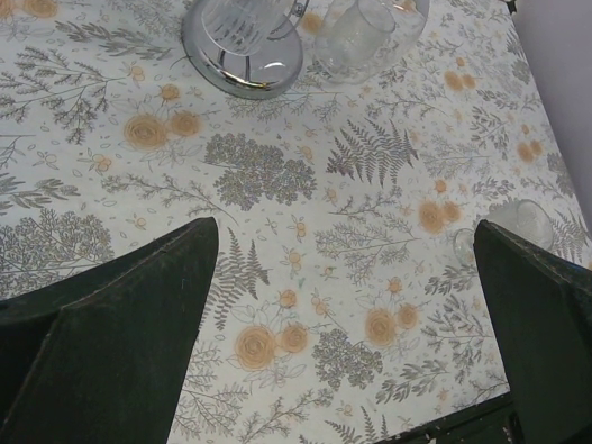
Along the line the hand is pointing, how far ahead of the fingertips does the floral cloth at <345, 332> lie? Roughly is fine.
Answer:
Approx. 9cm.
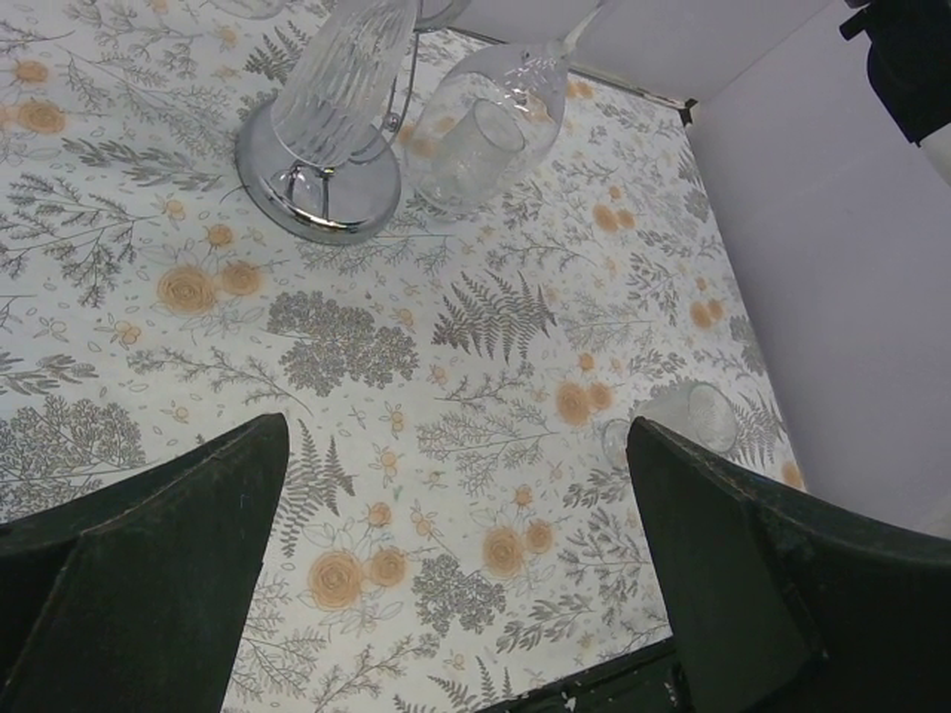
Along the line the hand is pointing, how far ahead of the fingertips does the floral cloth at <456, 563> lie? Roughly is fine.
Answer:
Approx. 9cm.
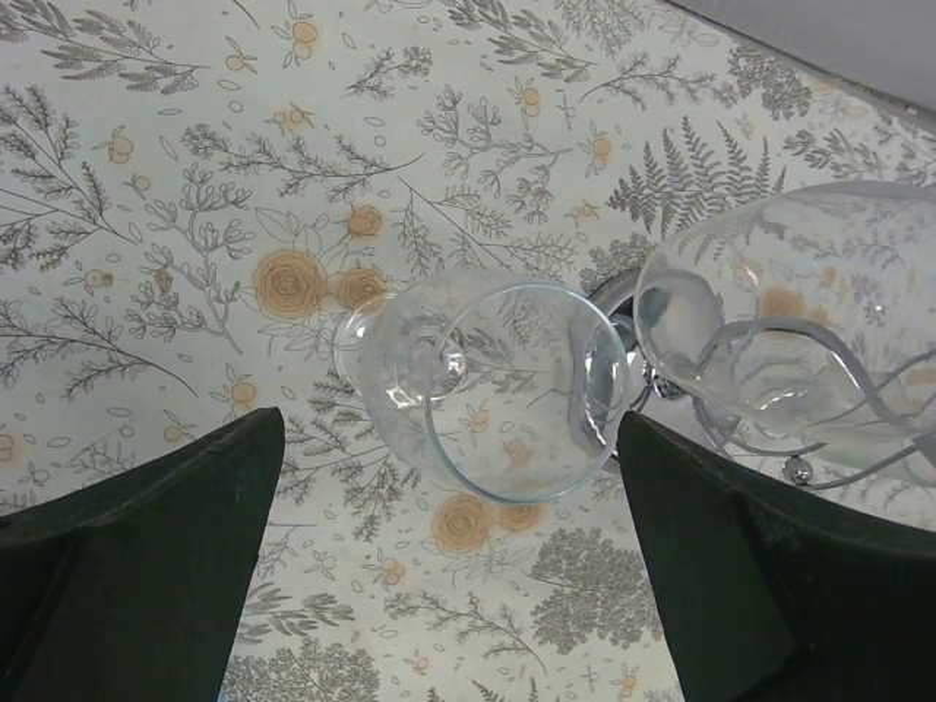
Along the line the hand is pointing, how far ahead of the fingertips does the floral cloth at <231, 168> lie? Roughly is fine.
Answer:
Approx. 19cm.
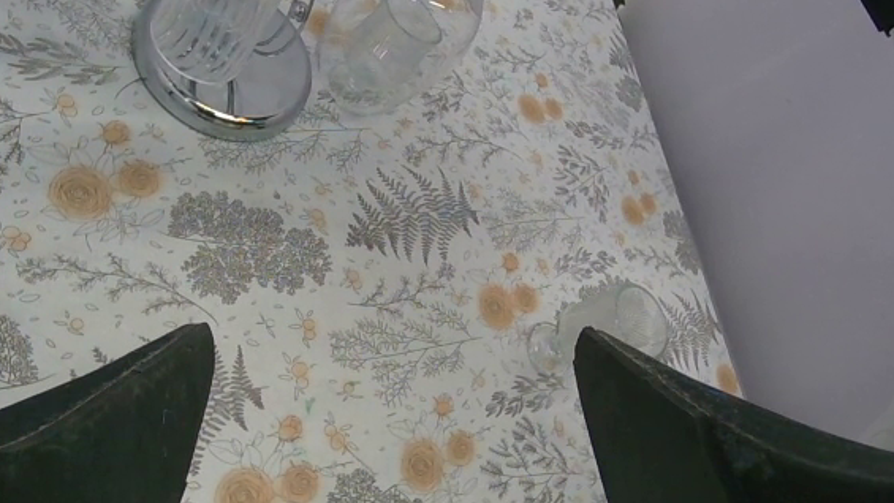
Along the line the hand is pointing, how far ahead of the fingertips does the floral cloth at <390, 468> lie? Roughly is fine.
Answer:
Approx. 11cm.
